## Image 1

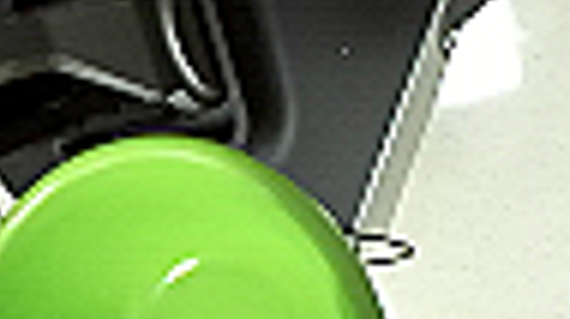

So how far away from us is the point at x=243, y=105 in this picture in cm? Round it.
43cm
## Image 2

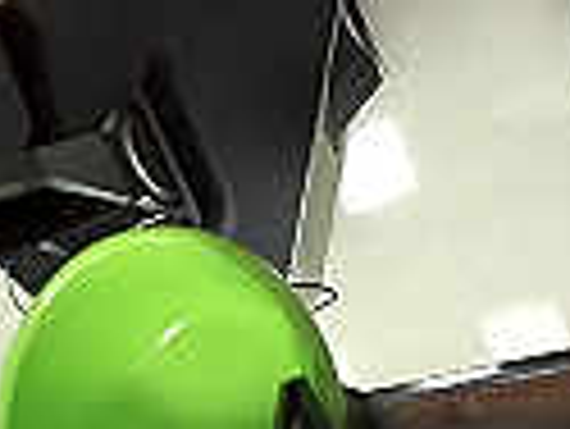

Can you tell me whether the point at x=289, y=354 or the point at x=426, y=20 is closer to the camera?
the point at x=289, y=354
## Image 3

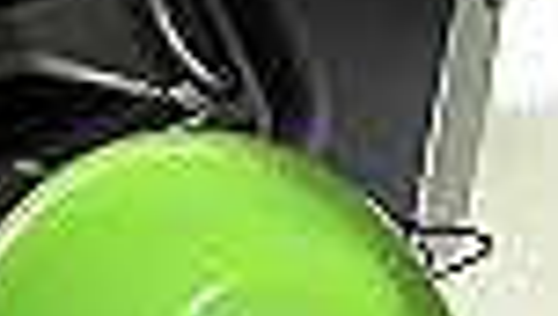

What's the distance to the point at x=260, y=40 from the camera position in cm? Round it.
47cm
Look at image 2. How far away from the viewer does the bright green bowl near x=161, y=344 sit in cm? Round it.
19cm
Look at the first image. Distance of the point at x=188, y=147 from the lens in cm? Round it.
17cm
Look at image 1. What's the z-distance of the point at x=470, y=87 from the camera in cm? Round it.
71cm
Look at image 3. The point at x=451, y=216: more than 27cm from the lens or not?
yes
